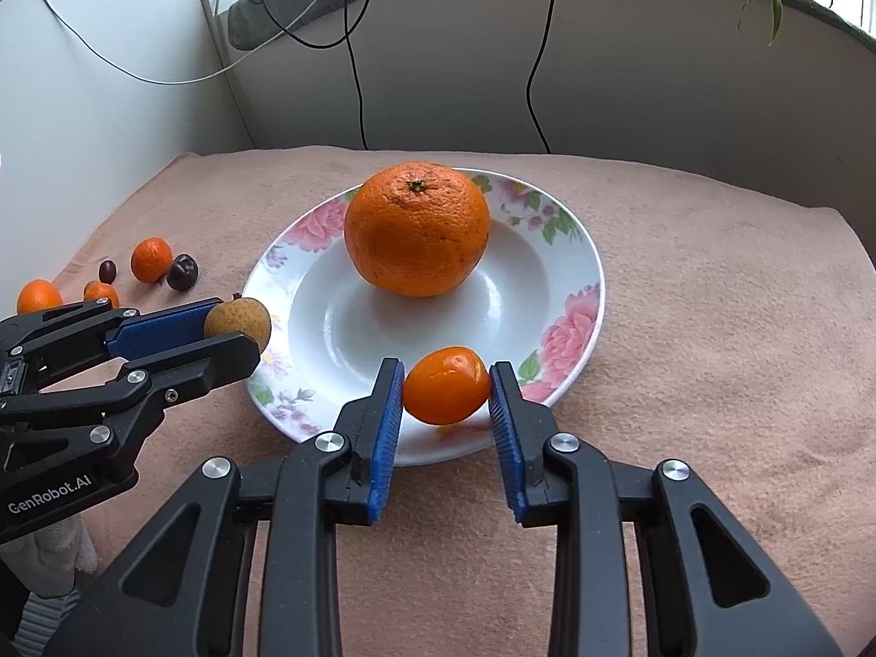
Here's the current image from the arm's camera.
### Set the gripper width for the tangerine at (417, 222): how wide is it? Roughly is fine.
It's about 7 centimetres across.

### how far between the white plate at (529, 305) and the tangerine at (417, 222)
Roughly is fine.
~6 centimetres

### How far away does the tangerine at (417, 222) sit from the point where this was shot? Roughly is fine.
Somewhere near 16 centimetres.

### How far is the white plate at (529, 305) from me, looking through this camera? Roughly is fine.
Roughly 17 centimetres.

